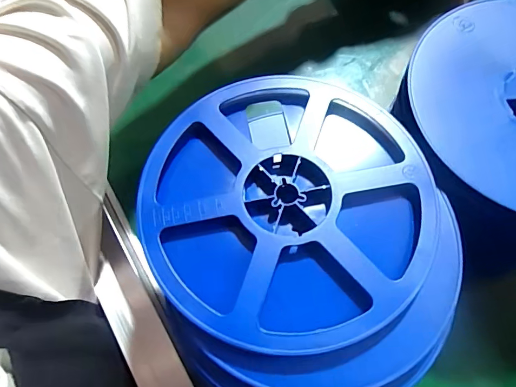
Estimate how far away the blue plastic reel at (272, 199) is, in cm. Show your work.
Opposite edges: (137, 214), (441, 214)
True size ~ 17.9 cm
Size in pixels = 441 - 137 = 304 px
Focal length ~ 400 px
Distance from the camera = focal length * true size / size in pixels = 400 * 17.9 / 304 = 23.6 cm
